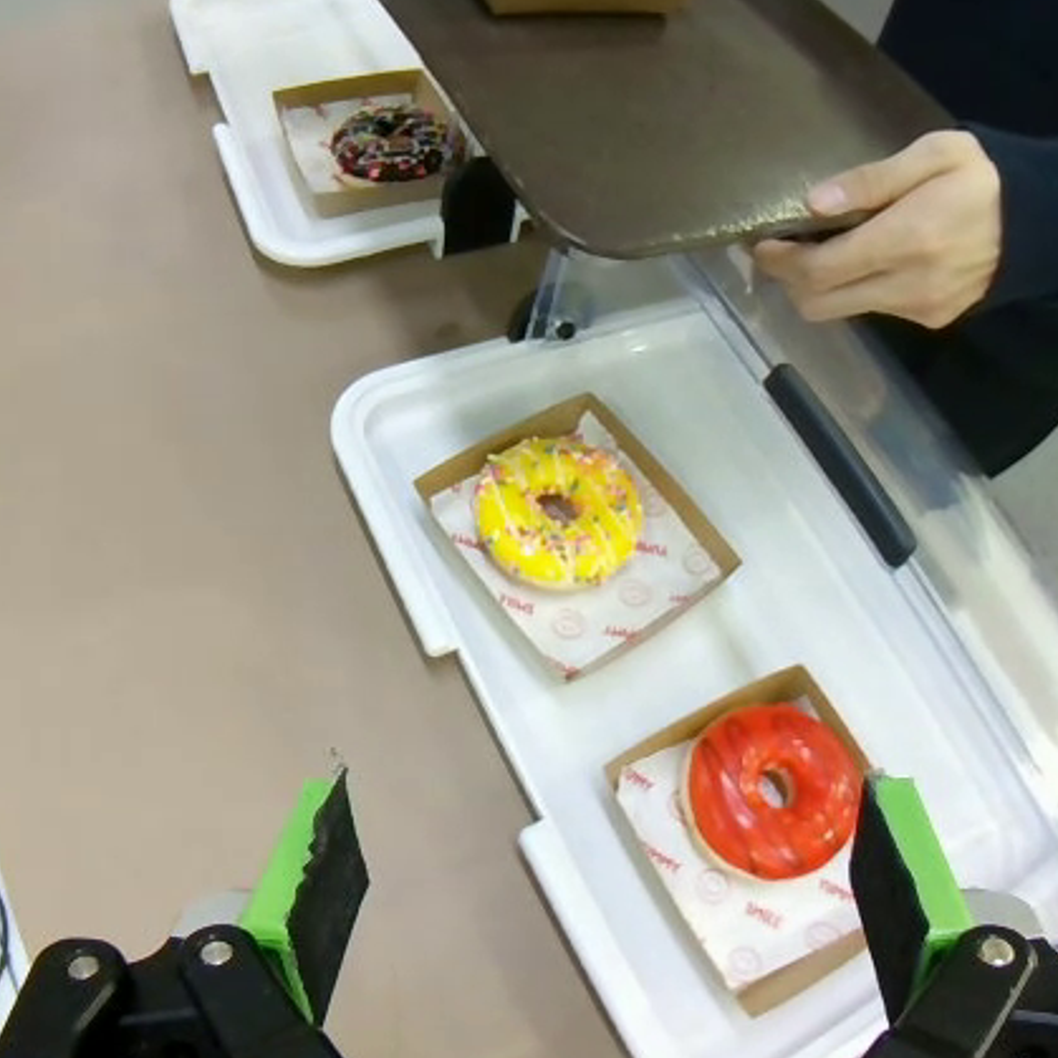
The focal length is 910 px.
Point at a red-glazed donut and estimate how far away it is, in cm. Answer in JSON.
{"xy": [756, 758], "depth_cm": 45.0}
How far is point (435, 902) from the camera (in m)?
0.420
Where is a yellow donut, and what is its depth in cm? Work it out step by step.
Pixel: (554, 501)
Endpoints: (475, 519), (639, 507)
Span in pixels = √((639 - 475)² + (519 - 507)²) = 164 px
True span ≈ 9.4 cm
Depth = focal length × true span / span in pixels = 910 × 9.4 / 164 = 52.2 cm
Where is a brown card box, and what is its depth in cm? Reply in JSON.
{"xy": [784, 688], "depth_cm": 48.1}
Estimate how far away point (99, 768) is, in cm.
41.4
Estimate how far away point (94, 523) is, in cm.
47.6
